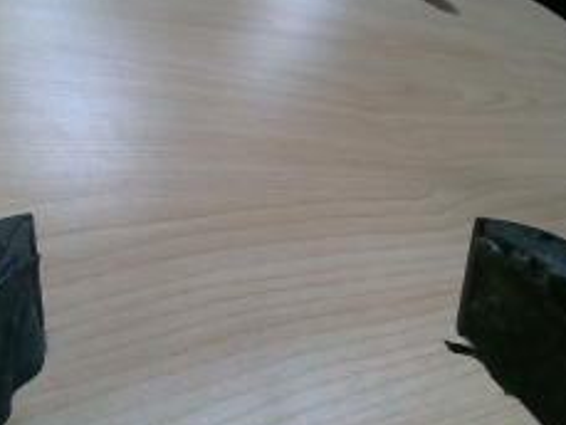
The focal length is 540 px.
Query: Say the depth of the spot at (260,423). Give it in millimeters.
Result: Roughly 130mm from the viewpoint.
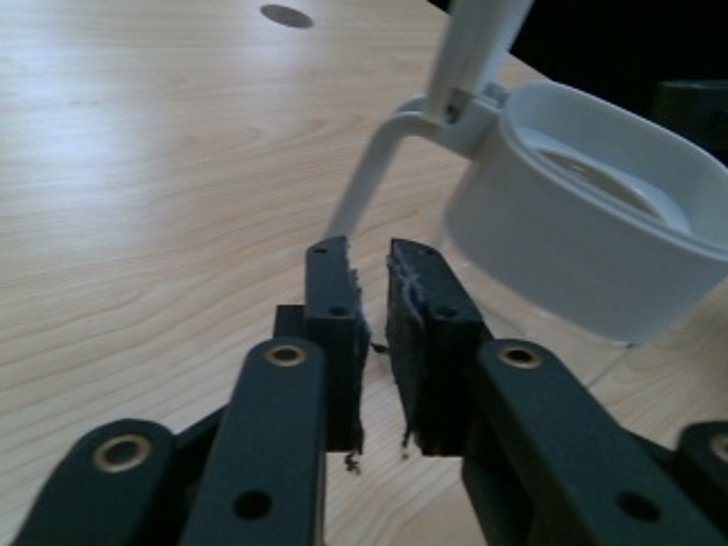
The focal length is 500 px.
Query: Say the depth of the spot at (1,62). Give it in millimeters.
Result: Roughly 256mm from the viewpoint.
